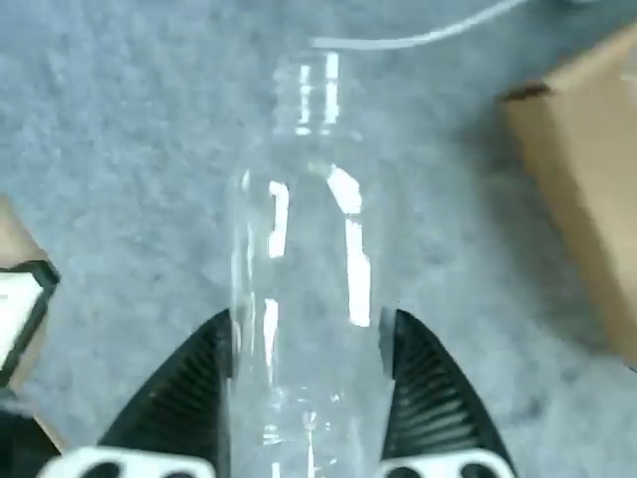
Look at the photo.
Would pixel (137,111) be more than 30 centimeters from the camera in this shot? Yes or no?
no

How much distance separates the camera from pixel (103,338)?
roughly 20.7 centimeters

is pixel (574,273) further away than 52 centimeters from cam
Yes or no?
no

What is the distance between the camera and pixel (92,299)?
roughly 20.3 centimeters

